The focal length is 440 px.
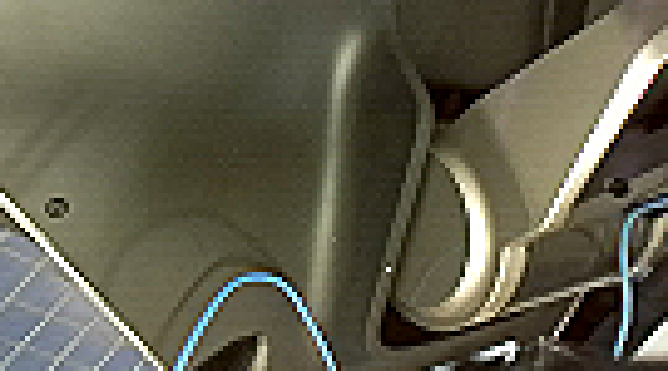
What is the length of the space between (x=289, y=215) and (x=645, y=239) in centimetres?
23.4

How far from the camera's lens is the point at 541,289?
26.4cm

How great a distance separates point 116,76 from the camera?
19.6 cm

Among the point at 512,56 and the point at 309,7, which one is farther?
the point at 512,56

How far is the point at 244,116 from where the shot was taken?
23.4 cm

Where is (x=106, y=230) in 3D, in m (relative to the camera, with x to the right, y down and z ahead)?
(-0.110, 0.022, 0.210)

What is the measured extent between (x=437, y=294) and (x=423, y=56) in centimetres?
16.6

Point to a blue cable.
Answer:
[259, 279]

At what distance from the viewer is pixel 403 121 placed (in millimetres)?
245

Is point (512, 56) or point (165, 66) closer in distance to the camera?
point (165, 66)

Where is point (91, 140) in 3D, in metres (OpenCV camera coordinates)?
(-0.110, -0.020, 0.197)

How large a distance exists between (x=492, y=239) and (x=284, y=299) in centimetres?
13.0

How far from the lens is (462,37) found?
0.332m

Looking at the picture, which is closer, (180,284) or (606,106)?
(606,106)

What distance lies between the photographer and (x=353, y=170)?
26.6 cm

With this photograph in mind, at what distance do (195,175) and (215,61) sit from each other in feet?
0.193

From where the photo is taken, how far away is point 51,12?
6.97 inches

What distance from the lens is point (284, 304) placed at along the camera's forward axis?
0.279 metres
